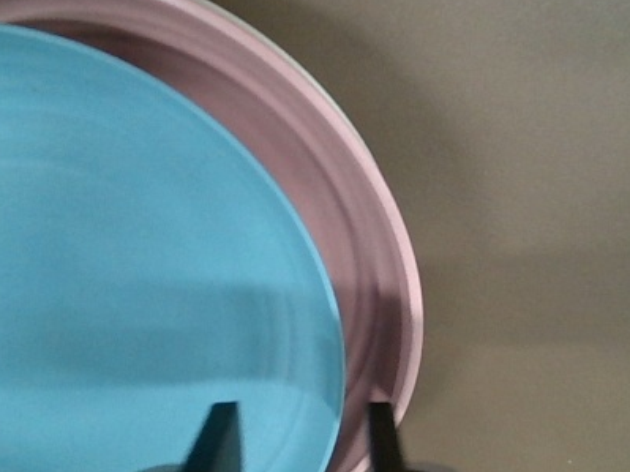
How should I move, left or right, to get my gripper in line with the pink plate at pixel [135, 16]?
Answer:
left
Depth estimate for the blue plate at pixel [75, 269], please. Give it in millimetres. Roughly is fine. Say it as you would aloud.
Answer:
one hundred ninety-four millimetres
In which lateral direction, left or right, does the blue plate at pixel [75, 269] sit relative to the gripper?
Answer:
left
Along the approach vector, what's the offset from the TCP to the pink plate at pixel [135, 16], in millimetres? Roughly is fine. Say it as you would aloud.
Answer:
seven millimetres
